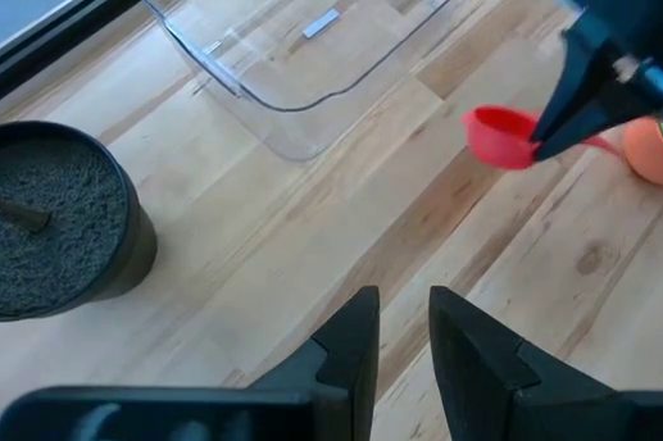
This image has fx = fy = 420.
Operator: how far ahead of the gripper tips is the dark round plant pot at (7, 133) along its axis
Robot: About 6.3 inches, forward only.
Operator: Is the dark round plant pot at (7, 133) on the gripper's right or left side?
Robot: The answer is left.
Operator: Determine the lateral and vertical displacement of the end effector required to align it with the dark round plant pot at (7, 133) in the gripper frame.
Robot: Go 9.2 inches left and 1.1 inches up.
